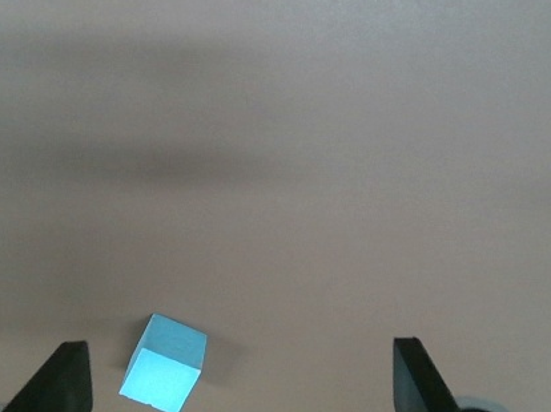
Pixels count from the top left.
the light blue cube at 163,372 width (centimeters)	6.4
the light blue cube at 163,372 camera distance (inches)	19.1
